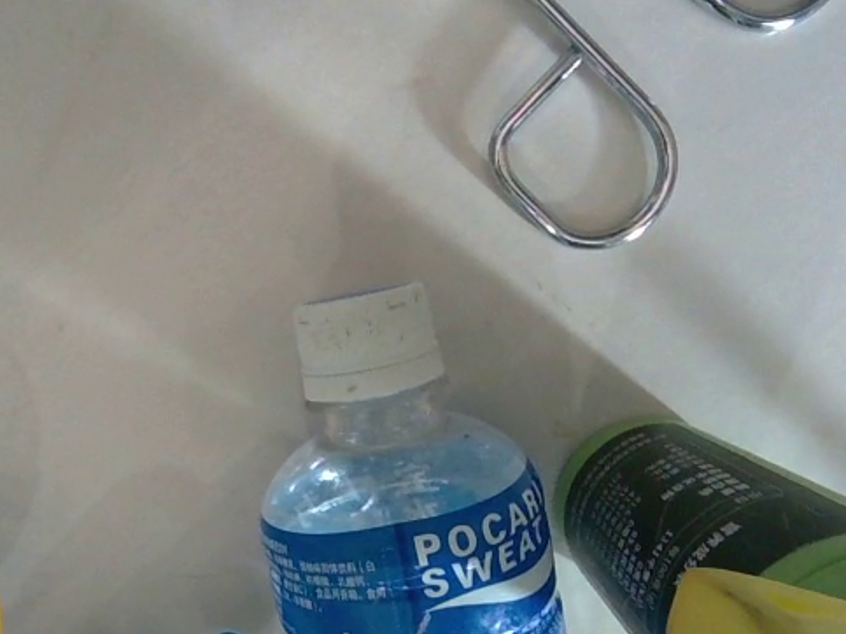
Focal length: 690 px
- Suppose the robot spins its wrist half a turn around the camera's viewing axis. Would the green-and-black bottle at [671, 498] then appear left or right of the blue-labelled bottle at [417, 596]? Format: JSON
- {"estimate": "left"}
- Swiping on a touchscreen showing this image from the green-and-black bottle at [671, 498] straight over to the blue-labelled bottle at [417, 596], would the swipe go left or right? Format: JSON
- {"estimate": "left"}
